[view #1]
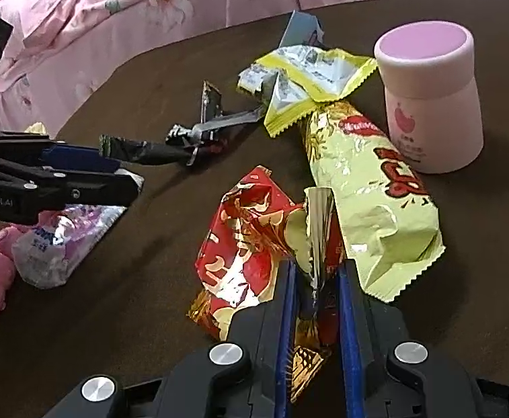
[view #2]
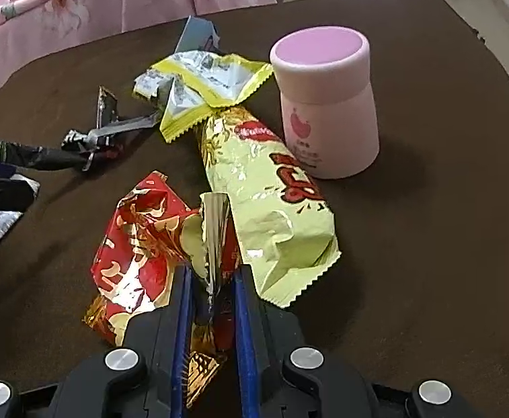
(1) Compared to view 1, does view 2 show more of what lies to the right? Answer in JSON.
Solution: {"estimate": "yes"}
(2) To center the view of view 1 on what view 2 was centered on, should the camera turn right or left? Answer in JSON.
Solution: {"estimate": "right"}
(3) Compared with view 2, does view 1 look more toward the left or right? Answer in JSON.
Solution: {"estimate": "left"}
